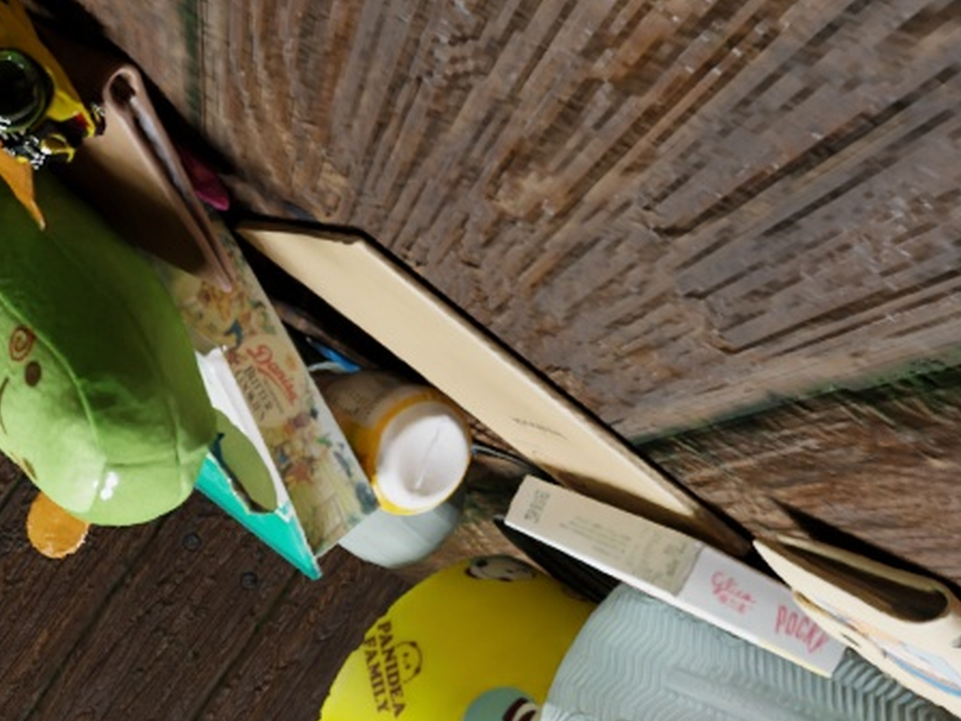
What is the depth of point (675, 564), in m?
0.825
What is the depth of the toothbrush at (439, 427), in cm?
98.2
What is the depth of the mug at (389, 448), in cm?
107.2
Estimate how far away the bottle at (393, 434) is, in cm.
95.2
